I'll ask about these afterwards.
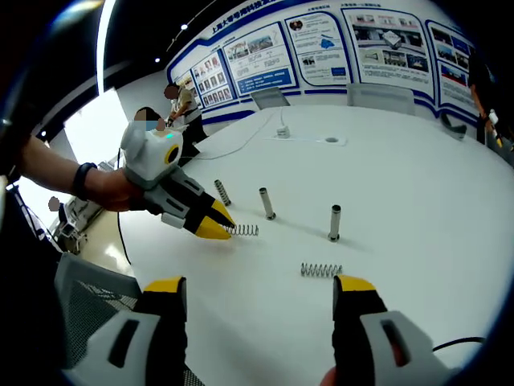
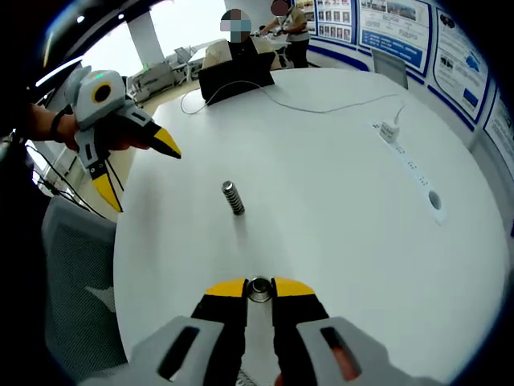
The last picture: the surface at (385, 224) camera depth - 188 millimetres
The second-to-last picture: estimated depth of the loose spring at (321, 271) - 186 millimetres
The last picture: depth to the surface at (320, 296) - 158 millimetres
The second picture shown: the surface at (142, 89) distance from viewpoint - 2796 millimetres
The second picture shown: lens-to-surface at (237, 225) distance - 217 millimetres
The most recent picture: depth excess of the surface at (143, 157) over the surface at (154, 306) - 173 millimetres
